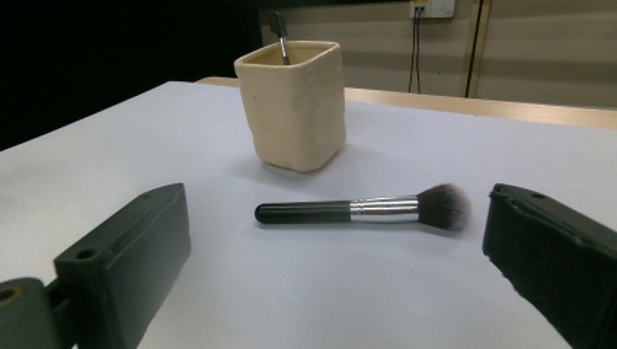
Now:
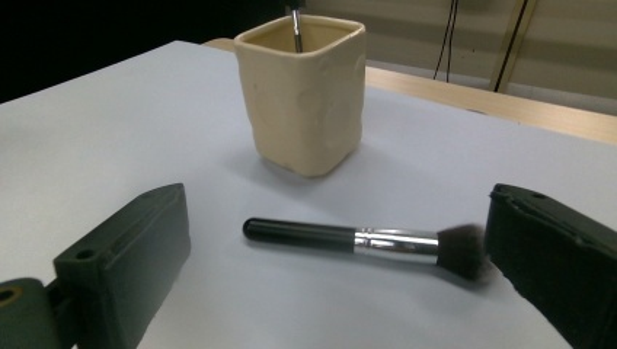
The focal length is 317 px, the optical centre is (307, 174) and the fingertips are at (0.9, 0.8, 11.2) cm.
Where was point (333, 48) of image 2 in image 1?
[316, 60]
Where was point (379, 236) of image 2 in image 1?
[369, 203]
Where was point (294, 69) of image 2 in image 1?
[286, 77]
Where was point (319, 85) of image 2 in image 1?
[307, 89]
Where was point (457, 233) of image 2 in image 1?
[432, 191]
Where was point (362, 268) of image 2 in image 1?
[359, 233]
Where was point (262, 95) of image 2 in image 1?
[261, 103]
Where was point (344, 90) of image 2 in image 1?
[328, 94]
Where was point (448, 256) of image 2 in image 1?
[427, 210]
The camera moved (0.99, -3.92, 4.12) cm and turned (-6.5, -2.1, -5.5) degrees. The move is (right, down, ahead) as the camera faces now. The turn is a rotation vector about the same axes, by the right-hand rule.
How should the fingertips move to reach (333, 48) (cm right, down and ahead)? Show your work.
Same point in image 1: (316, 60)
Lens distortion: small
With the camera's turn undone = (316, 60) rotated by (6.5, 2.1, 5.5) degrees = (342, 19)
Parallax in y = 19 - 48 = -29 px
Pixels from centre = 19 - 174 = -155 px
Depth = (focal length * move down - pixels from centre * move ahead) / parallax = (317 * (-3.92) - (-155) * 4.12) / (-29) = (-1242.64 - (-638.6)) / (-29) = -604.04 / (-29) = 20.8 cm
Right of the camera = (x - centre x) * depth / focal length = (333 - 307) * 20.8 / 317 = 1.7 cm
Down from the camera = (y - centre y) * depth / focal length = (48 - 174) * 20.8 / 317 = -8.3 cm
Offset = (right, down, depth) - fingertips = (1.7, -8.3, 20.8) - (0.9, 0.8, 11.2) = (0.8, -9.1, 9.6) cm
Is that point where the fingertips would close? no
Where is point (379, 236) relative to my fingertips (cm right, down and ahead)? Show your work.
Same point in image 1: (369, 203)
Lens distortion: small
With the camera's turn undone = (369, 203) rotated by (6.5, 2.1, 5.5) degrees = (379, 173)
Parallax in y = 173 - 236 = -63 px
Pixels from centre = 173 - 174 = -1 px
Depth = (focal length * move down - pixels from centre * move ahead) / parallax = (317 * (-3.92) - (-1) * 4.12) / (-63) = (-1242.64 - (-4.12)) / (-63) = -1238.52 / (-63) = 19.7 cm
Right of the camera = (x - centre x) * depth / focal length = (379 - 307) * 19.7 / 317 = 4.5 cm
Down from the camera = (y - centre y) * depth / focal length = (236 - 174) * 19.7 / 317 = 3.9 cm
Offset = (right, down, depth) - fingertips = (4.5, 3.9, 19.7) - (0.9, 0.8, 11.2) = (3.6, 3.1, 8.5) cm
Is that point where the fingertips would close? no
